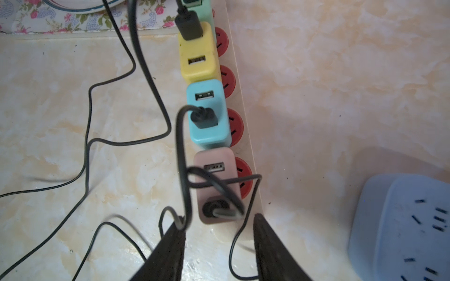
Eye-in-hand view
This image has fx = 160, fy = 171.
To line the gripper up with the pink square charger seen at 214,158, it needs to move 0.4 centimetres to the left.
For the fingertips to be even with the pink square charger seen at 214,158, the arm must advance 1.9 centimetres.
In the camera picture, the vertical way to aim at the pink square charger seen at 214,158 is up.
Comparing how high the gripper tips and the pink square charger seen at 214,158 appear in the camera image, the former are lower.
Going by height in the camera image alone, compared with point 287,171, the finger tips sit lower.
